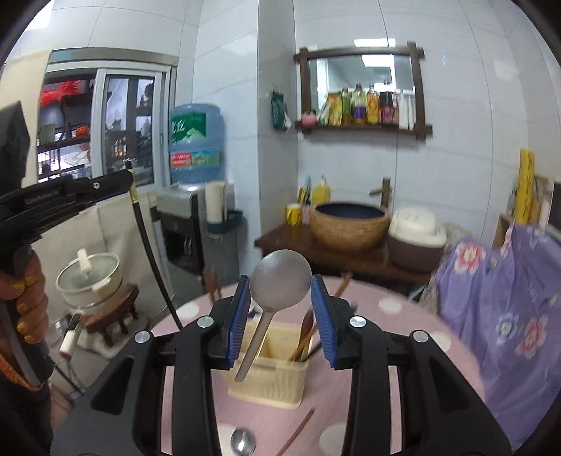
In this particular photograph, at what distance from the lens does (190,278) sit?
40.06 inches

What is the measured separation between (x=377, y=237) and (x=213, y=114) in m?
0.918

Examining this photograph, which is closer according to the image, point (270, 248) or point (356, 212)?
point (270, 248)

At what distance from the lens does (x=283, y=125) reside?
3.227ft

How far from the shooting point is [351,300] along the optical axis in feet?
1.860

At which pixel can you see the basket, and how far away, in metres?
(270, 378), 0.245 metres

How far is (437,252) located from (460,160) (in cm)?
61.9

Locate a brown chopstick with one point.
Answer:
[298,431]

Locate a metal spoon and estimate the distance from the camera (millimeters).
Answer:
(280,284), 116 millimeters

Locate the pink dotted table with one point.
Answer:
(378, 321)

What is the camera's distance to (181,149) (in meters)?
0.857

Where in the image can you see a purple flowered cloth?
[508, 315]

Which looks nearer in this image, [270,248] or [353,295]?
[353,295]

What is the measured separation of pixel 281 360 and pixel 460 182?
3.848 ft

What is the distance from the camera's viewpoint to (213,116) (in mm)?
881

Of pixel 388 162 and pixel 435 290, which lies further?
pixel 388 162

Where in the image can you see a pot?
(91,280)

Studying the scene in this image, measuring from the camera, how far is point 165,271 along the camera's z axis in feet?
3.679

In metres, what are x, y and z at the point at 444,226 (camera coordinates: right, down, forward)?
(0.817, -0.003, 0.857)

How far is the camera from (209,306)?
554 mm

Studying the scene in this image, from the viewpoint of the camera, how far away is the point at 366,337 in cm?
6.8

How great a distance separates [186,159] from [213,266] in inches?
21.04

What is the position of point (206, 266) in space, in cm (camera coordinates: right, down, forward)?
(-36.4, 19.2, 99.6)
